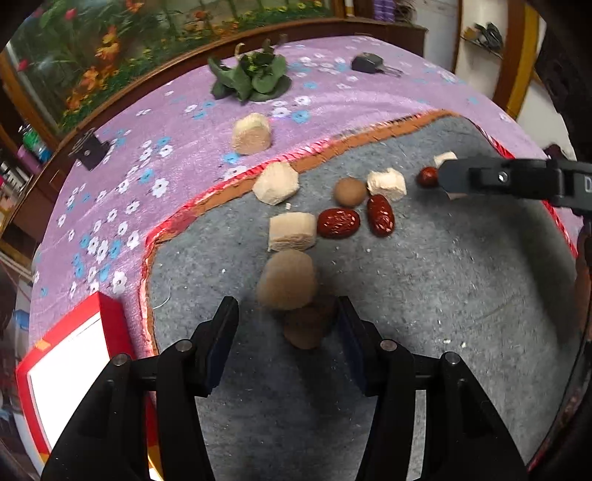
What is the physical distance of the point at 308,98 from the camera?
0.815ft

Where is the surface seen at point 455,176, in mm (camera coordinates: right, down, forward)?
(90, -35, 92)

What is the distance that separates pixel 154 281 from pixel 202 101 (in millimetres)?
312

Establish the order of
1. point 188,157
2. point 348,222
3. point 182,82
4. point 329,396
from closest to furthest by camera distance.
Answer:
point 329,396 → point 348,222 → point 188,157 → point 182,82

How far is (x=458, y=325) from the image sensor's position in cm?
10.6

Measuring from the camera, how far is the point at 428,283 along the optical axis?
4.87 inches

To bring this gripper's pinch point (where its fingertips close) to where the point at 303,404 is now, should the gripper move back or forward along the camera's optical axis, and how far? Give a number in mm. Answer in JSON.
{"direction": "back", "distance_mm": 27}

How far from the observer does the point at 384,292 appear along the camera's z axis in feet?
0.42

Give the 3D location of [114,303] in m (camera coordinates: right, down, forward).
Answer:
(-0.143, 0.052, 0.148)

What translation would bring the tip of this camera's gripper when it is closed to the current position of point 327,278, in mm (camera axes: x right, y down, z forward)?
(27, -13, 8)

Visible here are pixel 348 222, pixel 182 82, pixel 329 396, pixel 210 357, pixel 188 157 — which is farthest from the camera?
pixel 182 82

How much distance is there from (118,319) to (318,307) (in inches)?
6.14

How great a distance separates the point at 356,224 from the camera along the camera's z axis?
5.44 inches

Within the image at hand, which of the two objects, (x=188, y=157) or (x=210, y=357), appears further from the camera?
(x=188, y=157)

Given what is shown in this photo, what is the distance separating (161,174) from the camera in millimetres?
229

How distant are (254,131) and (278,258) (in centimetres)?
13.0

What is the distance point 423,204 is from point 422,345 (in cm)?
10.3

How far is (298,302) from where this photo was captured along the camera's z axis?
0.12 metres

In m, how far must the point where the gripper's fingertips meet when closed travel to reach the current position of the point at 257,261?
0.03

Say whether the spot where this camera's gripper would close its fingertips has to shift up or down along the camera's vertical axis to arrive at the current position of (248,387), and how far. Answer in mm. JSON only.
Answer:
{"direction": "down", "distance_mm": 50}

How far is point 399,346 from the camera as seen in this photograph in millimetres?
72

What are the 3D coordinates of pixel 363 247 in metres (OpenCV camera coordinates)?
(0.052, 0.004, 0.143)

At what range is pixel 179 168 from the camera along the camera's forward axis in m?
0.23

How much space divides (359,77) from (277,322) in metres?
0.36

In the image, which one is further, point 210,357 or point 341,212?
point 341,212

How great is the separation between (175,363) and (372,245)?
0.13 metres

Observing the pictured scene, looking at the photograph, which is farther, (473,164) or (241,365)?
(241,365)
